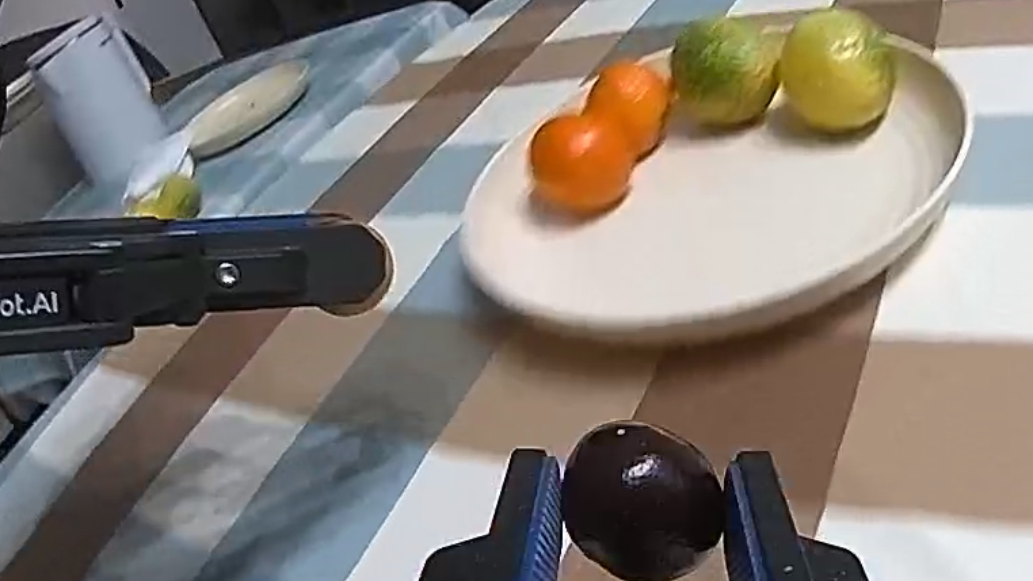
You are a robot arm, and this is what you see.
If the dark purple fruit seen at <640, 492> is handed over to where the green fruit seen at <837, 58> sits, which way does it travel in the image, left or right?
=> right
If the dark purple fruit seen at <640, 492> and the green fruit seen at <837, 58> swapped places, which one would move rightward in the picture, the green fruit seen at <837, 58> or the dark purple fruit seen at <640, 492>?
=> the dark purple fruit
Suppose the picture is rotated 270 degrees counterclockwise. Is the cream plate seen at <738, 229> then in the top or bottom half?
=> bottom
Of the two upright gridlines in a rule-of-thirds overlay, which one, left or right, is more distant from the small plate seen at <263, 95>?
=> right
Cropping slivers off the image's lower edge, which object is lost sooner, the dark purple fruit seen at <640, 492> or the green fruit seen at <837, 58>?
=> the dark purple fruit
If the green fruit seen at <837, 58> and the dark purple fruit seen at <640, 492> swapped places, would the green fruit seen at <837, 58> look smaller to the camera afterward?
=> no
